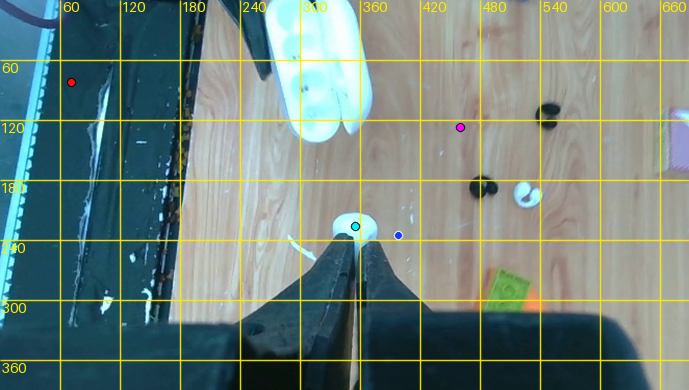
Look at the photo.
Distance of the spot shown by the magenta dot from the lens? around 43.4 cm
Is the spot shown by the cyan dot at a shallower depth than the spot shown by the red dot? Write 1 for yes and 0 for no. 1
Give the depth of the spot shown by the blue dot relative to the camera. around 41.9 cm
